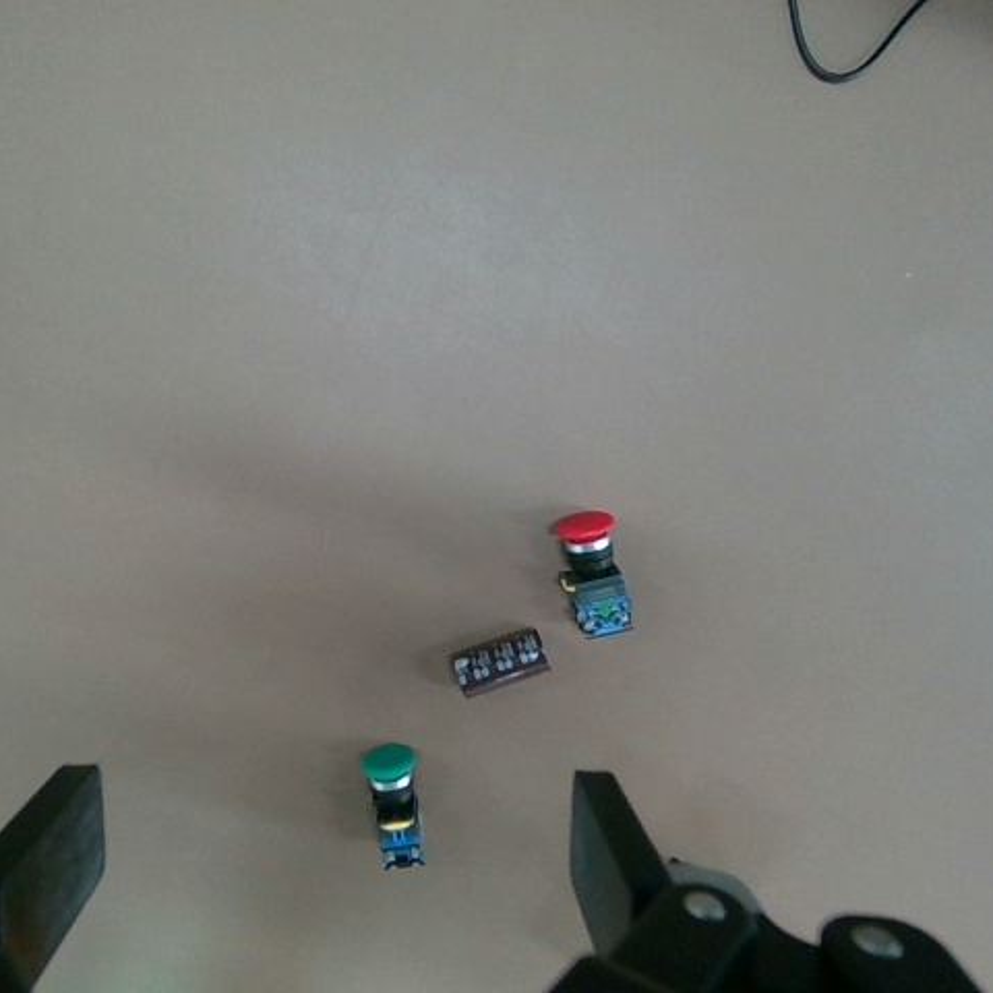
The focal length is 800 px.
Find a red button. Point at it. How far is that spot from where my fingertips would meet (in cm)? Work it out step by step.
Where the fingertips would meet: pixel (345, 791), depth ~ 16.4 cm
Red button: pixel (588, 526), depth ~ 51.9 cm
Forward = object depth - fingertip depth = 51.9 - 16.4 = 35.5 cm
Right of the fingertips ~ 13.4 cm
Down from the fingertips ~ -4.2 cm
Straight-line distance = sqrt(forward**2 + right**2 + down**2) = sqrt(35.5**2 + 13.4**2 + (-4.2)**2) = 38.2 cm
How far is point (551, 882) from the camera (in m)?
0.590
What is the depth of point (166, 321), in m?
0.526
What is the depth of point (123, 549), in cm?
55.4
